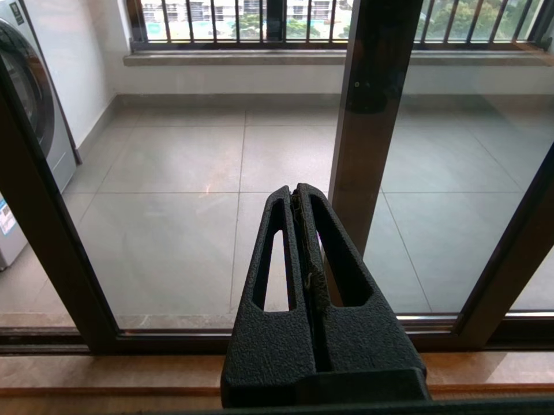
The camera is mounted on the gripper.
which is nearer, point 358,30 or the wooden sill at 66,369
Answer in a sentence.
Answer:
In the comparison between point 358,30 and the wooden sill at 66,369, the closer to the camera is point 358,30.
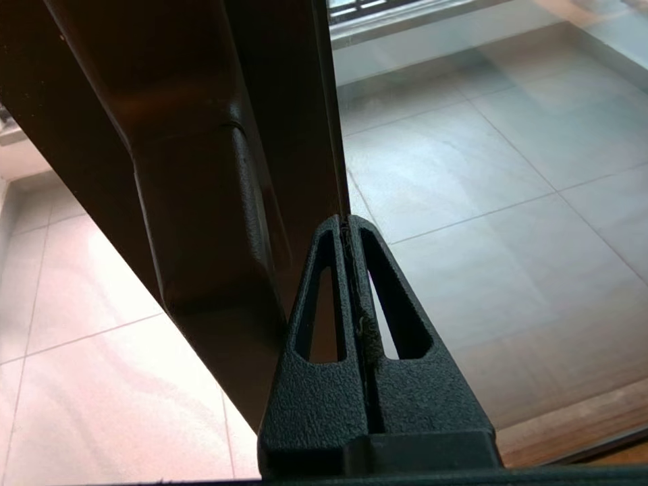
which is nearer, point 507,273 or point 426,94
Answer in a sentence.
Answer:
In the comparison between point 507,273 and point 426,94, the closer to the camera is point 507,273.
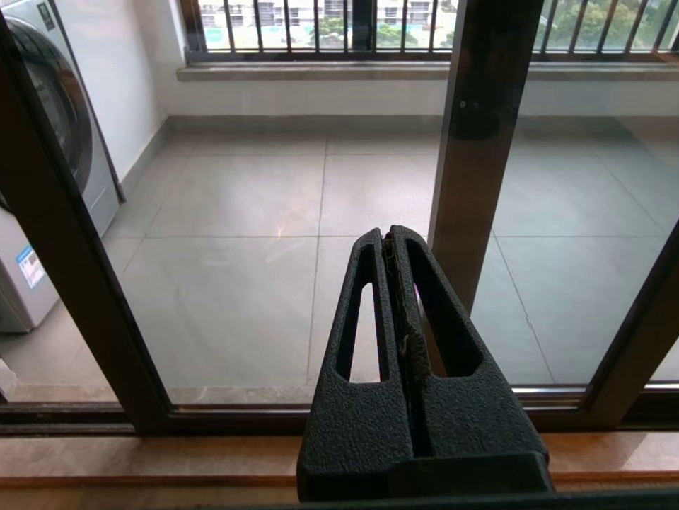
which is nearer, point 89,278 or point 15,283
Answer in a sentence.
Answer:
In the comparison between point 89,278 and point 15,283, the closer to the camera is point 89,278.
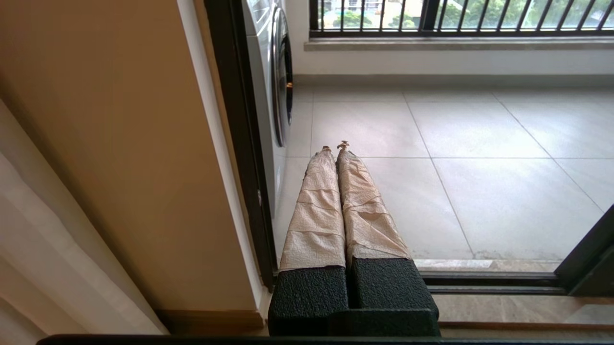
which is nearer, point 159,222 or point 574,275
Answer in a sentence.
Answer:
In the comparison between point 159,222 and point 574,275, the closer to the camera is point 159,222.
